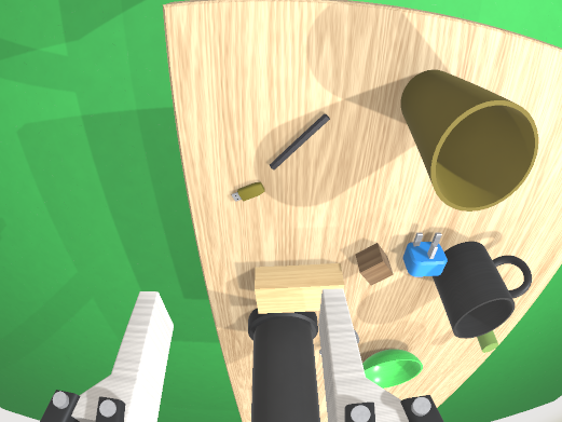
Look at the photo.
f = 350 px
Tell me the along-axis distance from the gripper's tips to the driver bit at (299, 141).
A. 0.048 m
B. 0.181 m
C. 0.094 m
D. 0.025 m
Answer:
B
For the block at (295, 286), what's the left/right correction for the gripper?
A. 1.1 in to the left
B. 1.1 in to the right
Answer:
B
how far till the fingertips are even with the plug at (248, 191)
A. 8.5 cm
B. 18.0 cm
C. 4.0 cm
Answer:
B
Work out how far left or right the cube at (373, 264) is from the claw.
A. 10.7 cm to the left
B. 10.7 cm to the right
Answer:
B
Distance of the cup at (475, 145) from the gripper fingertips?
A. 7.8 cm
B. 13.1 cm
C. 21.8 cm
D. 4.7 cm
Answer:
C
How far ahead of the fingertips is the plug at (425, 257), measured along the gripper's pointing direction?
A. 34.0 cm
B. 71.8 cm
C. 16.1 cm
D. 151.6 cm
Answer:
C
